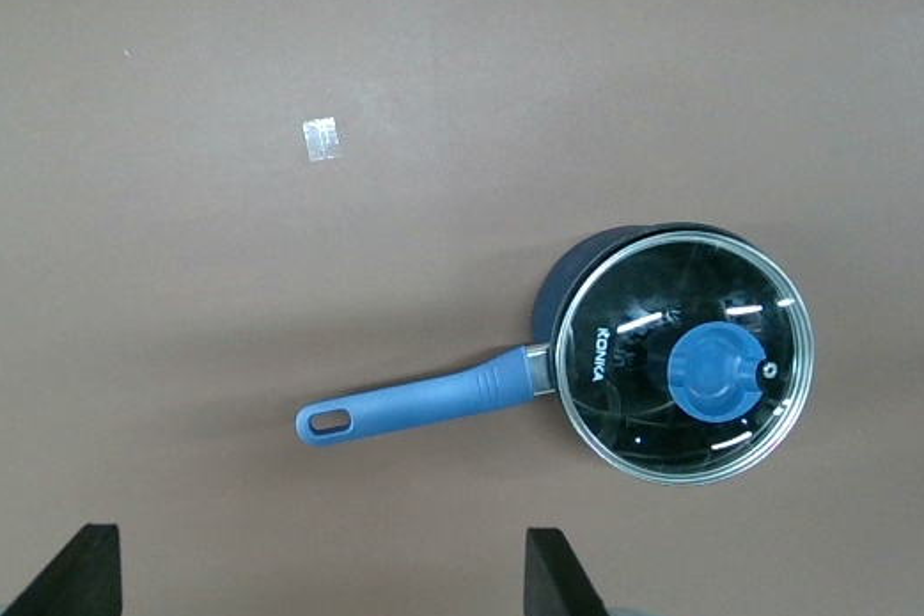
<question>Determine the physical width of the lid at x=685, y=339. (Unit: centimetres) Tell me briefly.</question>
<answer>17.0 centimetres wide.</answer>
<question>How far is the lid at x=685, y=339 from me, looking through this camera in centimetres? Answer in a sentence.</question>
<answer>Its depth is about 41.5 centimetres.</answer>
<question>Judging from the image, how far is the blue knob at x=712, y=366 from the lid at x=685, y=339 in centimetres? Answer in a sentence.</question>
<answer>I'd say 2.3 centimetres.</answer>
